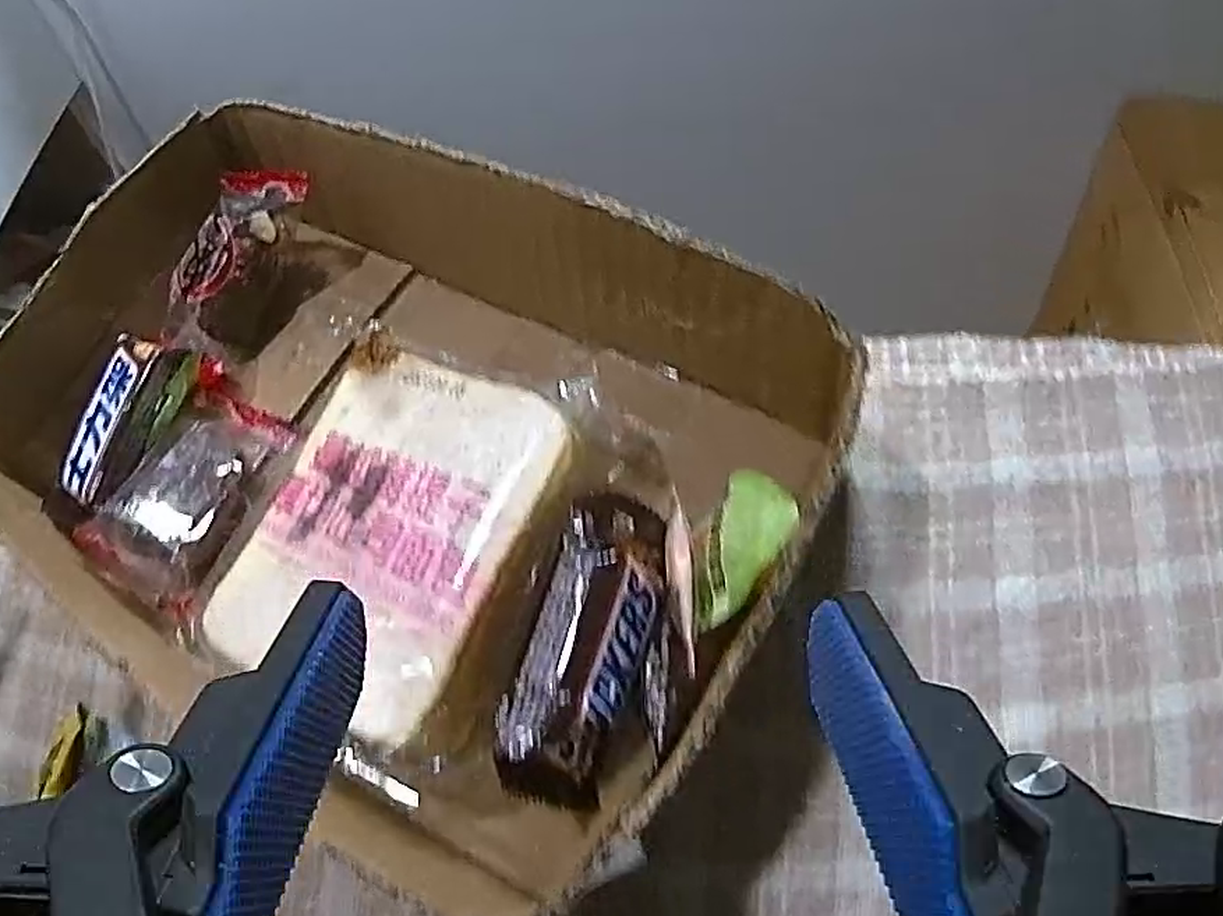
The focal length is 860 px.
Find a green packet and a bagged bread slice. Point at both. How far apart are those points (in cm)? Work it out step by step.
Green packet: pixel (749, 541), depth: about 20.1 cm
Bagged bread slice: pixel (420, 517), depth: about 21.7 cm
Gap in the image plane: about 8.2 cm
Depth gap = 21.7 - 20.1 = 1.6 cm
Straight-line distance = sqrt(gap in the image plane^2 + depth gap^2) = sqrt(8.2^2 + 1.6^2) = 8.4 cm
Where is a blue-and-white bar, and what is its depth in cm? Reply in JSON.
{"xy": [102, 438], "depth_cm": 26.6}
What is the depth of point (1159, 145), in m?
0.605
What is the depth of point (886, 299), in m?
0.917
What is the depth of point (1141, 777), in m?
0.184
